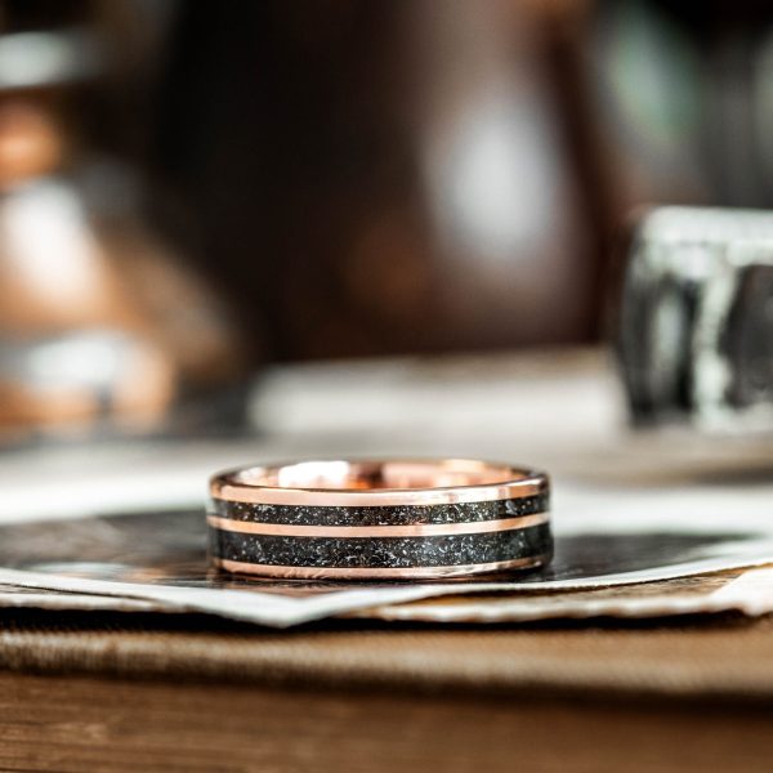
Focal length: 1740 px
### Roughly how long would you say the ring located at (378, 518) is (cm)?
Based on the photo, the length of the ring located at (378, 518) is estimated at 2.2 cm.

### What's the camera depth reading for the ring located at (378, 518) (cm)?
The ring located at (378, 518) has a depth from the camera of 11.1 cm.

